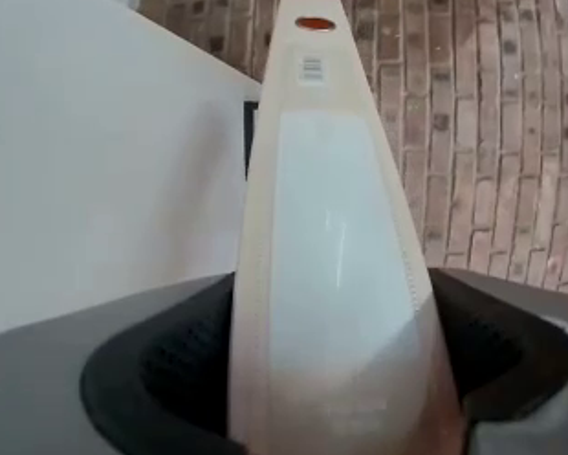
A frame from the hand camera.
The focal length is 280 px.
Operator: Depth estimate for the point at (387, 320), please. Answer in inches. Roughly is fine. Spell it out.
Robot: Four inches.
Operator: Please identify which of the point at (451, 37) and the point at (502, 237) is nearest the camera.
Robot: The point at (451, 37).
Operator: Which would the camera see as farther away: the point at (427, 200) or the point at (332, 125)?
Robot: The point at (427, 200).
Operator: Distance from camera to the point at (317, 334): does it exceed 2 inches? Yes or no?
Robot: Yes.
Operator: How far back from the lens is the point at (220, 120)? Answer in inches. Roughly is fine. Spell it out.
Robot: Sixteen inches.
Operator: What's the length of the vector from the point at (220, 120) to the point at (451, 37)? Answer in inches. Roughly is fine. Spell it out.
Robot: Twenty-one inches.
Operator: I need the actual distance from the point at (332, 125) to the point at (427, 200), not the on-screen one. Answer in inches. Roughly is fine. Spell it out.
Robot: Twenty-one inches.
